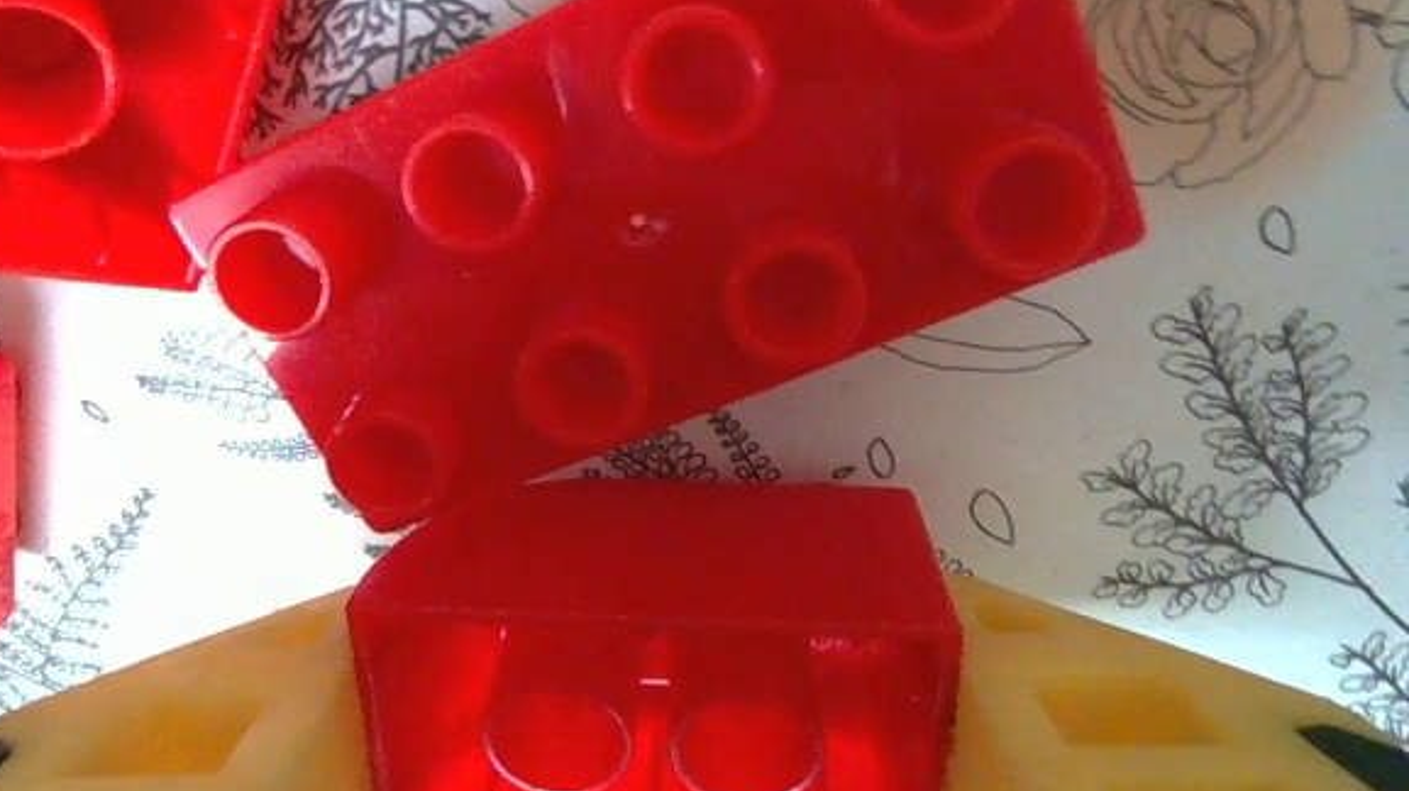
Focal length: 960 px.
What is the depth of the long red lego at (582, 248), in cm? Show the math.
Actual size ~ 6.2 cm
Endpoints: (284, 390), (1078, 13)
Size in pixels = sqrt((1078 - 284)**2 + (390 - 13)**2) = 879 px
Distance from the camera = focal length * actual size / size in pixels = 960 * 6.2 / 879 = 6.8 cm
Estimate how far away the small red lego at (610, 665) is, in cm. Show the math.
Actual size ~ 4.6 cm
Endpoints: (355, 665), (958, 665)
Size in pixels = 958 - 355 = 603 px
Distance from the camera = focal length * actual size / size in pixels = 960 * 4.6 / 603 = 7.3 cm
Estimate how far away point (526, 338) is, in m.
0.071
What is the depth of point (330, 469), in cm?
7.2
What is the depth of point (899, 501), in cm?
9.1
